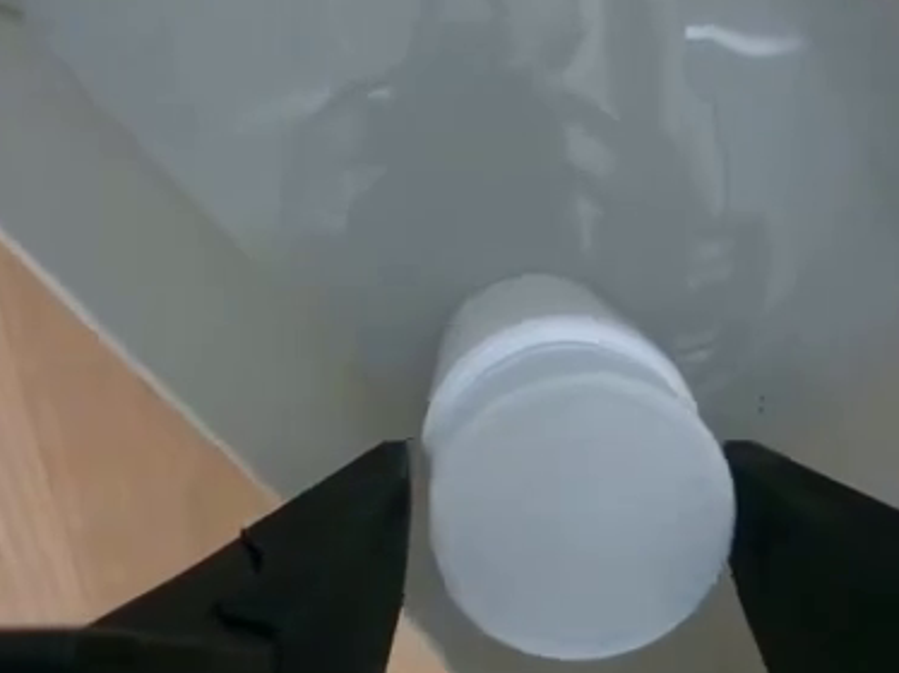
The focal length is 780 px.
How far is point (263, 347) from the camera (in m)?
0.164
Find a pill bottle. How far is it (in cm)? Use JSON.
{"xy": [575, 467], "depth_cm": 9.2}
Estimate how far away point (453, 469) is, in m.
0.092
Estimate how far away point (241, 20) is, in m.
0.149
